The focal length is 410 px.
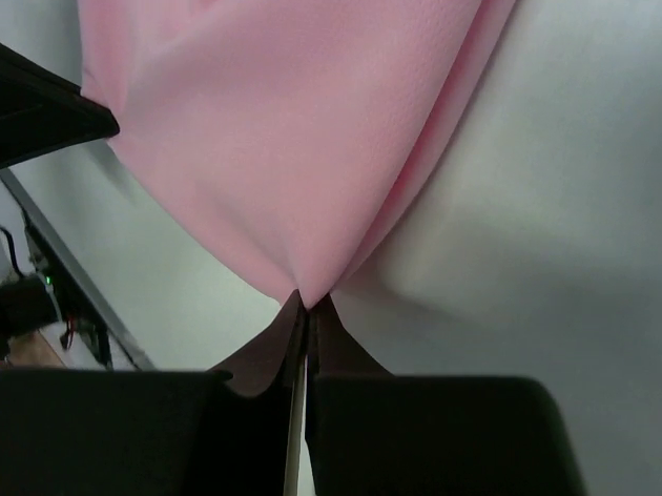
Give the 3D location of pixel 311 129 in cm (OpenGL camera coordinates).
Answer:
(-0.6, 3.7, -13.0)

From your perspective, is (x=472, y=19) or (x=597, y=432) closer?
(x=472, y=19)

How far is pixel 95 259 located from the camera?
389 mm

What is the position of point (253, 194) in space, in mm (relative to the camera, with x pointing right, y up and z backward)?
(-28, 19, -151)

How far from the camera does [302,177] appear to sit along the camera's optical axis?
5.30 inches

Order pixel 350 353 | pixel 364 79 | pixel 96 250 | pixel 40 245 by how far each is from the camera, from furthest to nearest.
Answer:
pixel 40 245
pixel 96 250
pixel 364 79
pixel 350 353

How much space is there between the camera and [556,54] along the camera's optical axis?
9.2cm

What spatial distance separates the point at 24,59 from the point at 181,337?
0.640ft

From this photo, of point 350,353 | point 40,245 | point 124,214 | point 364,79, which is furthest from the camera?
point 40,245

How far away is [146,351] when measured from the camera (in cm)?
37.5

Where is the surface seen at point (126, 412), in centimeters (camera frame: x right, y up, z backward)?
(-1.6, -1.3, -3.1)

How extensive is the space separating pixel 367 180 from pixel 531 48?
0.165ft

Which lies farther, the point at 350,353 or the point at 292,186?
the point at 292,186

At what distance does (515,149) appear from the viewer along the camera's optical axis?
0.343 ft

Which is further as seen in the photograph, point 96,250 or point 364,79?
point 96,250

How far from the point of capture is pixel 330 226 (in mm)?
125

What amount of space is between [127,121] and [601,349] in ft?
0.761

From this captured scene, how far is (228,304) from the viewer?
234 millimetres

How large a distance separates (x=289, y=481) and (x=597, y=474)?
0.096 metres

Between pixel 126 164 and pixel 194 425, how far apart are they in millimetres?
239

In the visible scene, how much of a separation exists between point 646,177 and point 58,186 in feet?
1.489

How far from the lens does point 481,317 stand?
0.415ft

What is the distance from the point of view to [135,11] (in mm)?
182
